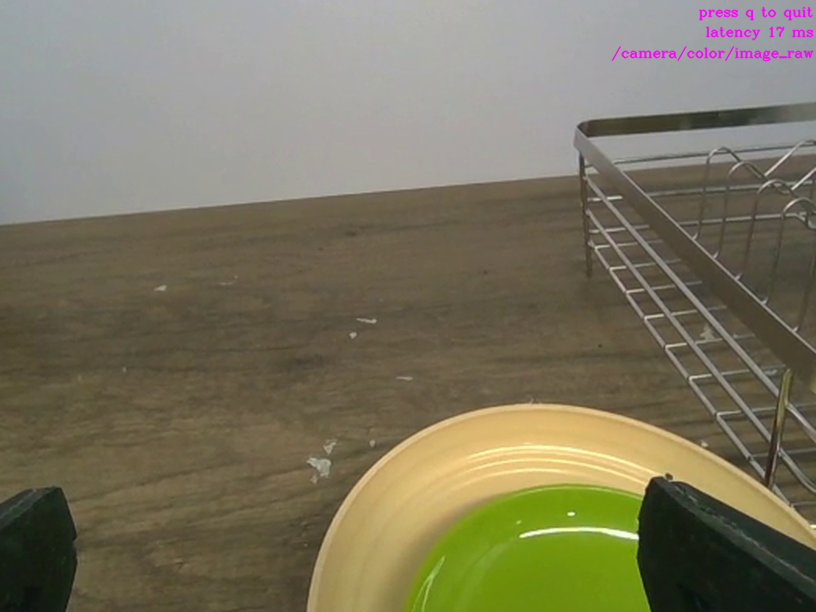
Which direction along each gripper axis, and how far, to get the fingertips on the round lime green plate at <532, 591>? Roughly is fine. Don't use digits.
Right by sixty-eight millimetres, down by one hundred twenty-five millimetres, forward by ninety millimetres
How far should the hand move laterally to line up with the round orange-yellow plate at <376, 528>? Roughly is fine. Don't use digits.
Right by ten millimetres
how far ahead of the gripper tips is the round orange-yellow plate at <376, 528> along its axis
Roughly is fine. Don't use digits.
One hundred twelve millimetres
